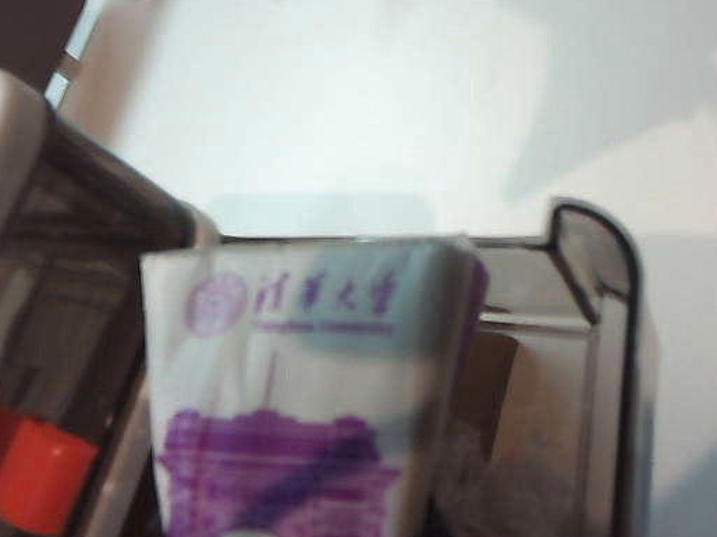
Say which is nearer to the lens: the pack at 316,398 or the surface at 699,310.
pack at 316,398

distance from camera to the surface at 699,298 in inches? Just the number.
10.7

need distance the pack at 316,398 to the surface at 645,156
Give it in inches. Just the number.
11.4

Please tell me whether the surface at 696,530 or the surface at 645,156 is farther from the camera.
surface at 645,156

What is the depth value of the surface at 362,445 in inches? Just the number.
2.8

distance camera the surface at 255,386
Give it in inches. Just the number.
2.9

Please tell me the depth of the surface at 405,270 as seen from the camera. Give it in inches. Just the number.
2.8

